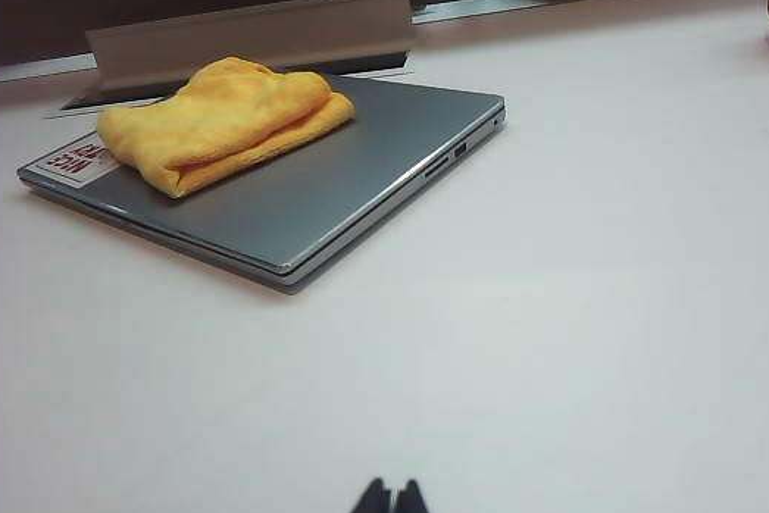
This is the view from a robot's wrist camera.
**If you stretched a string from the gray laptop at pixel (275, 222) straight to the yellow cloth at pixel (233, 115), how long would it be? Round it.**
Roughly 12 cm.

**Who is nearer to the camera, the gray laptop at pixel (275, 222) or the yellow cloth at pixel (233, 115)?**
The gray laptop.

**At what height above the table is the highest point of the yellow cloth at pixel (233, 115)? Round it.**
Roughly 5 cm.

